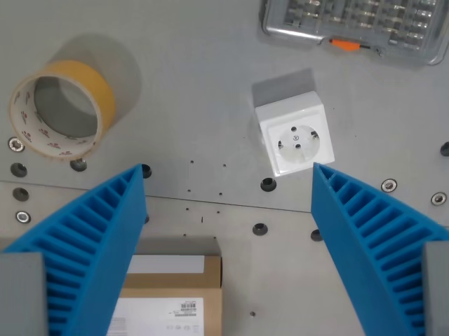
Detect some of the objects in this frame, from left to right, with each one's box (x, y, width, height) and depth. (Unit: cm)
yellow tape roll: [9, 61, 106, 99], 41.3 cm
cardboard box: [108, 255, 114, 81], 46.8 cm
white power socket: [255, 92, 80, 84], 41.8 cm
clear plastic organizer case: [262, 0, 187, 64], 38.6 cm

